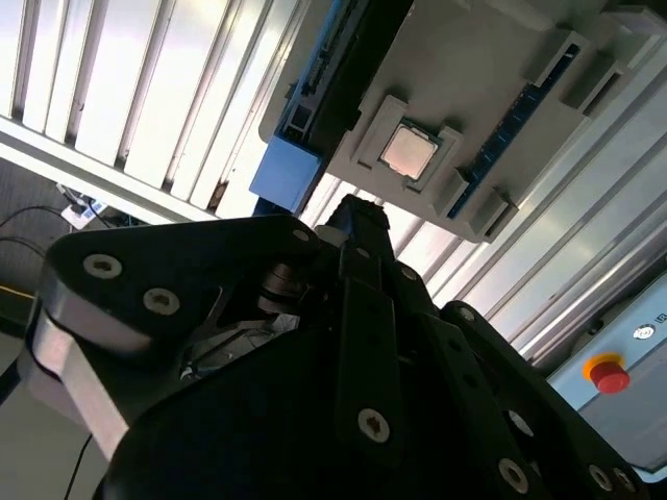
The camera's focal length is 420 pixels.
**Give your best guess for how wide the round knob is. [m] Digits only.**
0.028

